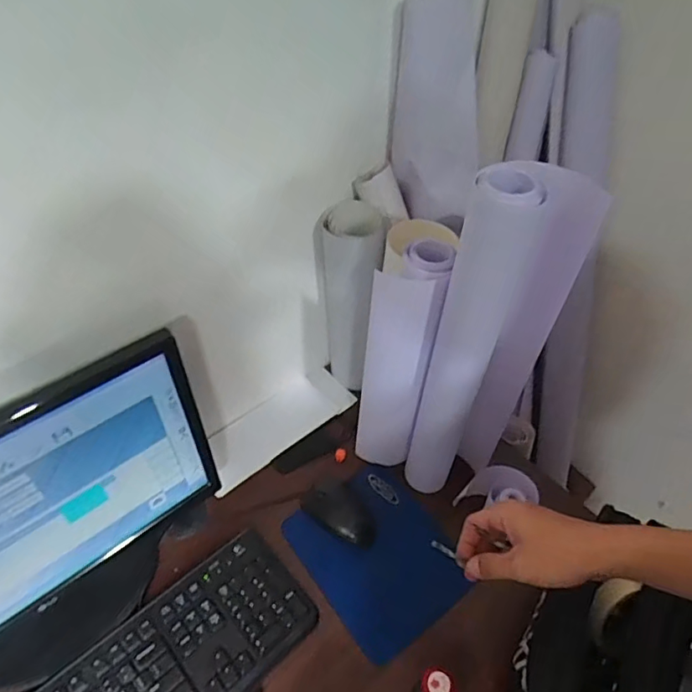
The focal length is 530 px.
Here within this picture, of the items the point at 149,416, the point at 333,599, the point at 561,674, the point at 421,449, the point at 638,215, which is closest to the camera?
the point at 149,416

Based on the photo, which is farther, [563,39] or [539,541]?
[563,39]

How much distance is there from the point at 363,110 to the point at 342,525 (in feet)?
1.715

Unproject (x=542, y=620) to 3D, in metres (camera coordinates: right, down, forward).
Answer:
(0.229, 0.320, 0.617)

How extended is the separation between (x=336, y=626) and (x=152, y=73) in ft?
2.177

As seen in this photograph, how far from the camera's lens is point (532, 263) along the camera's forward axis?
532 millimetres

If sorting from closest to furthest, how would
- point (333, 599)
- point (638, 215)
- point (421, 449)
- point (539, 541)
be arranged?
point (539, 541), point (333, 599), point (421, 449), point (638, 215)

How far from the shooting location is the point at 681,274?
752mm

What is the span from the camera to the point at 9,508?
18.49 inches

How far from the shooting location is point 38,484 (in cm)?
47.8

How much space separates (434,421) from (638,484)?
598 millimetres

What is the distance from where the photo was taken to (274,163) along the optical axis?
0.635m

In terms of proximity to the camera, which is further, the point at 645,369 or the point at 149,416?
the point at 645,369

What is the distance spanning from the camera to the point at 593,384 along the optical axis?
106.3cm

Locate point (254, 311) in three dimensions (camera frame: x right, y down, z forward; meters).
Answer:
(-0.129, -0.049, 0.745)

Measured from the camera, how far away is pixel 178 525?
2.308ft

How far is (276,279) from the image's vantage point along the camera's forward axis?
2.370ft

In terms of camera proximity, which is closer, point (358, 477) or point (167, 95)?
point (167, 95)

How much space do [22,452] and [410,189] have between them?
52.2 centimetres

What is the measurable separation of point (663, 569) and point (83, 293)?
571 mm

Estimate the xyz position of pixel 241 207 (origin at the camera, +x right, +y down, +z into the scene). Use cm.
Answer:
(-12.9, -17.1, 65.4)

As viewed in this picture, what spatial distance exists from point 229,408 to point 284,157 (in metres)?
0.386

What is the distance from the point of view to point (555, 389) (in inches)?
44.15
